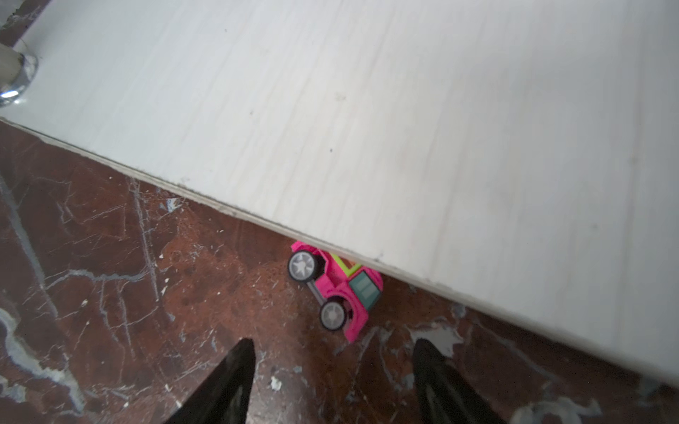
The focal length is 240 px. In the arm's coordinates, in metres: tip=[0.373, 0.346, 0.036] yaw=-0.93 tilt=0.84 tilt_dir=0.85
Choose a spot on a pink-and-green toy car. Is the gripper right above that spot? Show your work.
Pink-and-green toy car: pixel (347, 286)
Spot straight below the gripper: (338, 341)
Error right in the image ≈ 0.008 m
Error up in the image ≈ 0.023 m
Image right, in the arm's axes = (cos(yaw), sin(yaw)) = (cos(-0.93), sin(-0.93)) = (0.598, -0.802)
Image up, in the arm's axes = (-sin(yaw), cos(yaw)) = (0.802, 0.598)
Move = error right × image right + error up × image up = 0.008 × (0.598, -0.802) + 0.023 × (0.802, 0.598) = (0.023, 0.007) m
New position = tip + move = (0.373, 0.346) + (0.023, 0.007) = (0.396, 0.353) m
Length of the move = √(0.023² + 0.007²) = 0.024 m
Lined up (within 0.02 m)? 0.024 ≥ 0.02, so no
